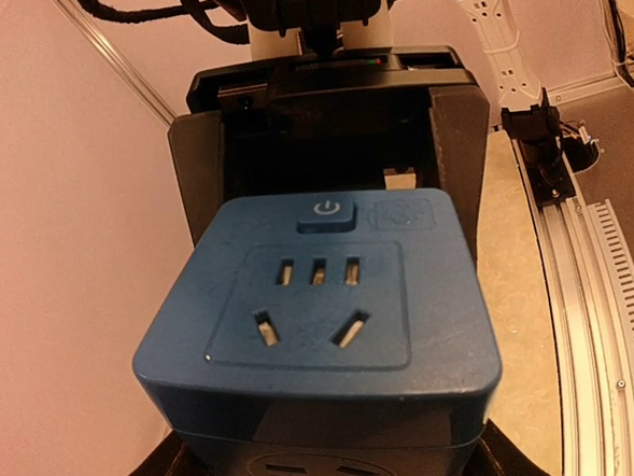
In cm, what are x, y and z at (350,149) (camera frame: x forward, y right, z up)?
(12.9, 1.1, 3.1)

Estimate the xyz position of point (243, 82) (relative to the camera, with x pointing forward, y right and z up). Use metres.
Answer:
(0.126, -0.026, 0.055)

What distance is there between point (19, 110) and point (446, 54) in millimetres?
824

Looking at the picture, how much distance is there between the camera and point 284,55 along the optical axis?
0.415 ft

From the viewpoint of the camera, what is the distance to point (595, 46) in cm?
55.3

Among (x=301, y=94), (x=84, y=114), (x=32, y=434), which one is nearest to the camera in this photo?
(x=301, y=94)

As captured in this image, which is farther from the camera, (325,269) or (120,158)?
(120,158)

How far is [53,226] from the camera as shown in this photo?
24.50 inches

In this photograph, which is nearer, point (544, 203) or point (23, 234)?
point (544, 203)

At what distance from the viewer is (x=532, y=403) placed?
0.37m

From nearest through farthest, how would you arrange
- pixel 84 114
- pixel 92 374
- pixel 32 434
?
pixel 32 434
pixel 92 374
pixel 84 114

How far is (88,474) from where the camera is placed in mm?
537

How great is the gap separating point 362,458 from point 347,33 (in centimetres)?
12.6

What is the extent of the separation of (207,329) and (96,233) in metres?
0.78

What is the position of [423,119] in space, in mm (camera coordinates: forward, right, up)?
(112, 33, 37)

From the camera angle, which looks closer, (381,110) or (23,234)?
(381,110)

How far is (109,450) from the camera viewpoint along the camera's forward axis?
0.59 meters

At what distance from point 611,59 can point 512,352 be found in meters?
0.64

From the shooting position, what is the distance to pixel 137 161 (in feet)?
2.71

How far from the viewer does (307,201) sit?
0.284 feet

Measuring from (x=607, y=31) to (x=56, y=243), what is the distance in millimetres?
1157

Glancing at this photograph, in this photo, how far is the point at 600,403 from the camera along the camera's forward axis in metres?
0.32

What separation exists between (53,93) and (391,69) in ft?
2.78
